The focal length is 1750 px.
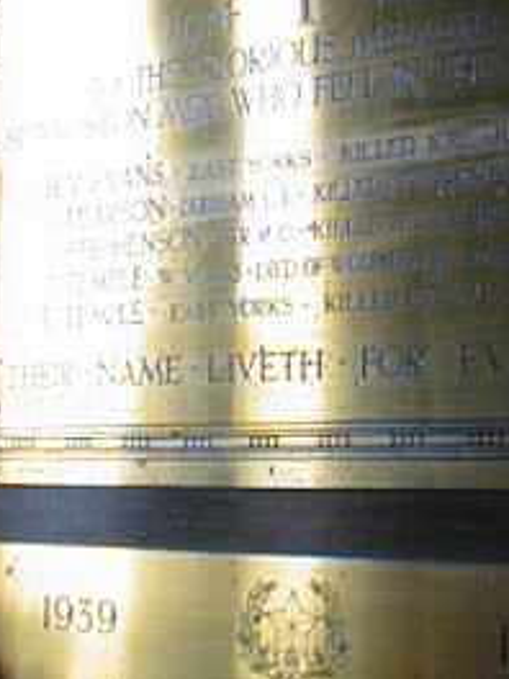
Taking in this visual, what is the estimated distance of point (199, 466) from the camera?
167 cm

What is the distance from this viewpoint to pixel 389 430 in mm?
1535

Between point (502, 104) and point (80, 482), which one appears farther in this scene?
point (80, 482)

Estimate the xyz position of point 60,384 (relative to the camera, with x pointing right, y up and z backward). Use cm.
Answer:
(-20, -5, -180)

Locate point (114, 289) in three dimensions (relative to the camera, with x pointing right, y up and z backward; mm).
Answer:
(-140, 51, -1770)

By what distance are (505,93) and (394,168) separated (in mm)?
127

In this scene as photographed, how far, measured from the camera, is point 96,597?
1.75 m

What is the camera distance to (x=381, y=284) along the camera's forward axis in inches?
61.3

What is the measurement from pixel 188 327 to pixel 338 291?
181 millimetres

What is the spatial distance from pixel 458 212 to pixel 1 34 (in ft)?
2.10

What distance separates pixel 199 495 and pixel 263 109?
371mm

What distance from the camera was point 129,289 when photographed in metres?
1.75

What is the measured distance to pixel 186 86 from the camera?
1729 millimetres

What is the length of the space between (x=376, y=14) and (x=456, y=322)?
30 cm

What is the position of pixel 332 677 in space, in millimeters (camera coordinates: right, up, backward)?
(70, -299, -1557)

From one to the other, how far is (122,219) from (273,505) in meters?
0.35

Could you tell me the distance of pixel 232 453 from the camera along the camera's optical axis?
1650 millimetres

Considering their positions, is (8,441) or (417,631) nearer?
(417,631)

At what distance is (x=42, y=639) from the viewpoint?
1.80 meters

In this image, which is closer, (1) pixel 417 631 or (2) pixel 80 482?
(1) pixel 417 631

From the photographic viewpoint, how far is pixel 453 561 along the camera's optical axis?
4.88 feet
